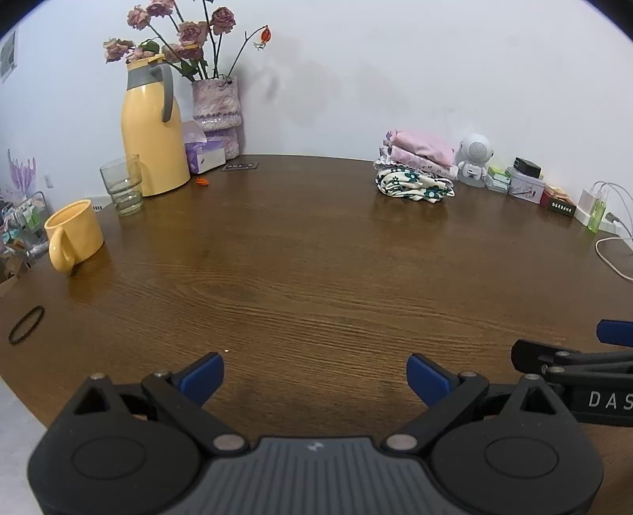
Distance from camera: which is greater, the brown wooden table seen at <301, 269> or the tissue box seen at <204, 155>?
The tissue box

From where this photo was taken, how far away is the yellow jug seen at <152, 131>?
About 46.1 cm

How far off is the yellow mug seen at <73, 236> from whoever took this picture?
About 32.8 cm

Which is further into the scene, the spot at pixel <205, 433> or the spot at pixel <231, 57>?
The spot at pixel <231, 57>

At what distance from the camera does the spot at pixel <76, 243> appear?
About 33.6 cm

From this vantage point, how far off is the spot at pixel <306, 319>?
About 27.9 cm

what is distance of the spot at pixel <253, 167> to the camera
About 65.8 cm

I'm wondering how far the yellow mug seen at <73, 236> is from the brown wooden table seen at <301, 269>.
About 35.8 cm

